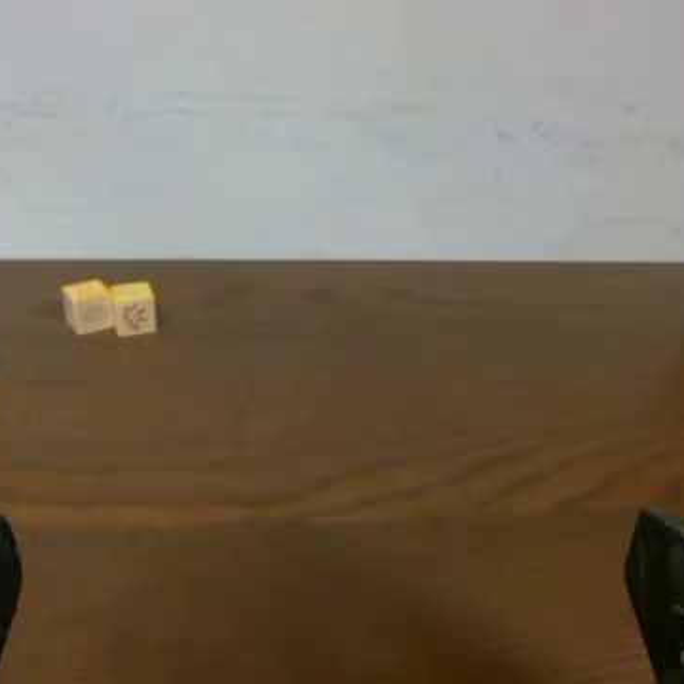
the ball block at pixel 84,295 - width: 3 centimeters
